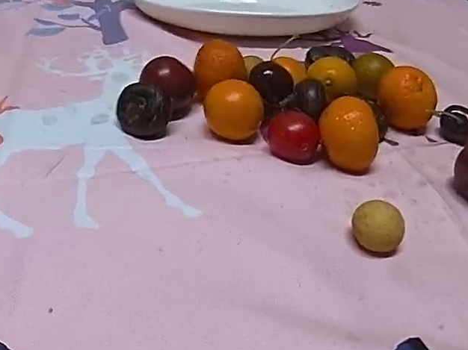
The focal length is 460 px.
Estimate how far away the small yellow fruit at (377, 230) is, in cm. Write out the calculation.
Physical size ≈ 2.7 cm
Opposite edges: (377, 199), (377, 256)
Size in the image = 256 − 199 = 57 px
Depth = focal length × physical size ÷ size in the image = 460 × 2.7 ÷ 57 = 21.8 cm
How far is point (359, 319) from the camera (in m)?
0.181
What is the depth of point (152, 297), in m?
0.192
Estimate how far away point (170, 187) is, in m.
0.246
